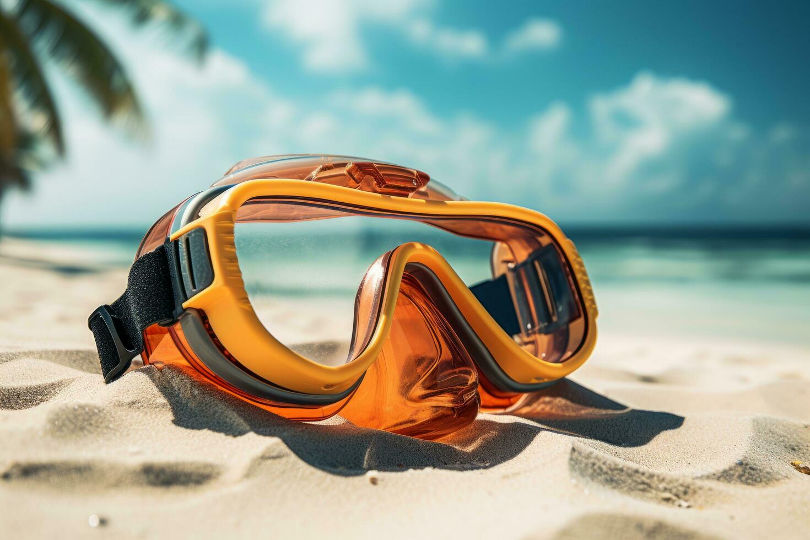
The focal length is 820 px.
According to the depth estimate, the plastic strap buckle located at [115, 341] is 29.1 centimetres from the camera.
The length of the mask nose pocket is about 6.6 centimetres.
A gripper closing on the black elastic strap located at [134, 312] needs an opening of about 2.0 centimetres.
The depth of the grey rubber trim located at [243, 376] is 26.6 centimetres.
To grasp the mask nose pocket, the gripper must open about 4.2 centimetres.
